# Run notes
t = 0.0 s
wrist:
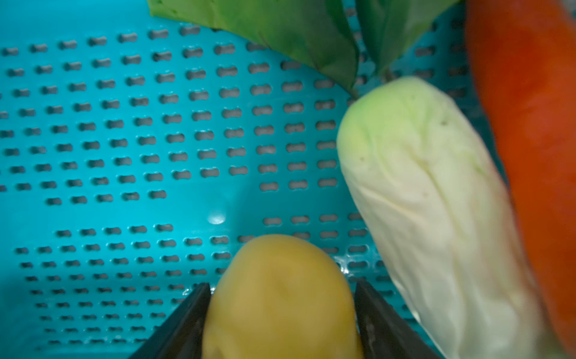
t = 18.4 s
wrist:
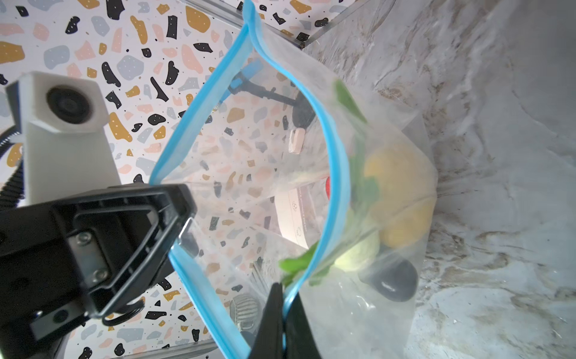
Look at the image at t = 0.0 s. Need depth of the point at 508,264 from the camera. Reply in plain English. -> It's roughly 6.4 cm from the lens.
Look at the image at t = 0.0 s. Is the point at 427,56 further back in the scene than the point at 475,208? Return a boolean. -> True
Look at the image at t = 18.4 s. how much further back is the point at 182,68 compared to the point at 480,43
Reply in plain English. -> Something like 34.6 cm.
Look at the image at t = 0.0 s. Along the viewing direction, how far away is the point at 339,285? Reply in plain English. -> Roughly 7.8 cm.
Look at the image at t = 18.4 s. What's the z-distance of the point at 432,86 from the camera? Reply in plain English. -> Looks like 26.8 cm.
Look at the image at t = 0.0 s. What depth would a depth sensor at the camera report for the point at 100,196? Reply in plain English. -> Somewhere near 11.4 cm.
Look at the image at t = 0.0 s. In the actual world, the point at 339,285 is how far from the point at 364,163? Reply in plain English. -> 4.5 cm or so.
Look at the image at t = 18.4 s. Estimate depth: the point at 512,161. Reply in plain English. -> 19.4 cm, roughly.
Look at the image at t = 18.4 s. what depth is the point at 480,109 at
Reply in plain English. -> The camera is 22.0 cm from the point at 480,109.
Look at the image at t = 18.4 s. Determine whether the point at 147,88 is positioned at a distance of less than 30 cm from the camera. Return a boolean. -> False
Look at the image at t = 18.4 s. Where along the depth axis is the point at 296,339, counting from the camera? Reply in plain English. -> Looks like 6.2 cm.
